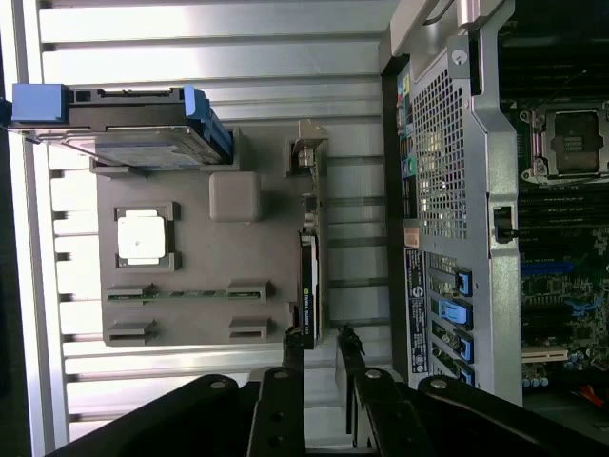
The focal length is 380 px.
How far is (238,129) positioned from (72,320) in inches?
9.78

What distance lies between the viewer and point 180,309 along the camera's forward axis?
359 millimetres

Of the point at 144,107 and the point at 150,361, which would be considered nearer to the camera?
the point at 144,107

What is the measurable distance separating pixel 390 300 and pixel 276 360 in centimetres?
12.7

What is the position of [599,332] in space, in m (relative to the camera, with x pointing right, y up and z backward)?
(0.285, -0.097, -0.358)

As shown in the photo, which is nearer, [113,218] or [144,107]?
[144,107]

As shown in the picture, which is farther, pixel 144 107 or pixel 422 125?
pixel 422 125

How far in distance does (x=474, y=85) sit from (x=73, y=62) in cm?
36.0

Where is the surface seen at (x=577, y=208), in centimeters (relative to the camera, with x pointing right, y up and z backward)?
(26.0, 2.3, -35.2)

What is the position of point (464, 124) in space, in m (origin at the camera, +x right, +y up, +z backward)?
(0.095, 0.064, -0.220)

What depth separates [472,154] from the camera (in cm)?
21.4

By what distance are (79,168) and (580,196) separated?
1.575 ft

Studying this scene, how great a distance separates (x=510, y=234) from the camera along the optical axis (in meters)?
0.20

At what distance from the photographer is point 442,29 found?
23.2cm

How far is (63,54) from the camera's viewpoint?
0.36 meters

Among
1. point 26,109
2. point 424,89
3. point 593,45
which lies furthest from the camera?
point 593,45

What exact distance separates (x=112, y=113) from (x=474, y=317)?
237 mm

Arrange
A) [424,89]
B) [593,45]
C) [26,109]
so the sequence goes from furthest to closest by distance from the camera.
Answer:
[593,45] > [424,89] > [26,109]

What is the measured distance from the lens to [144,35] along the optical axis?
0.36 meters

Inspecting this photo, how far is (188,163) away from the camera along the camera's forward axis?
31.4cm

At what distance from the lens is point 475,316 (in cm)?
21.9

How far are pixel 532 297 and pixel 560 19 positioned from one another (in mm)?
243

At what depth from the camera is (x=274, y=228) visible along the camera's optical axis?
1.180 ft
